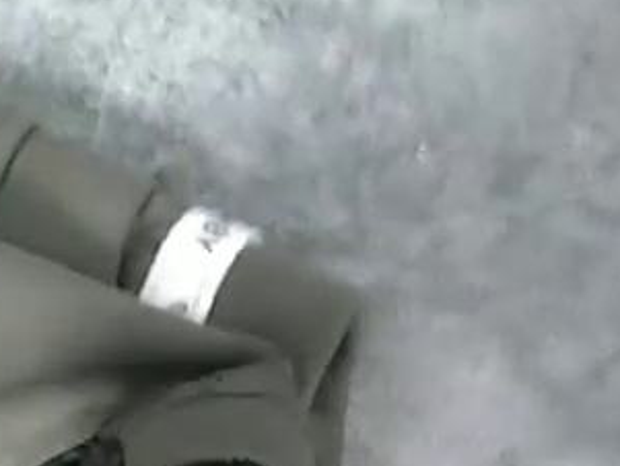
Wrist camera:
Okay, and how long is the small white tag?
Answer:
My estimate is 1.5 centimetres.
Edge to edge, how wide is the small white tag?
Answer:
That'd be about 1.0 centimetres.
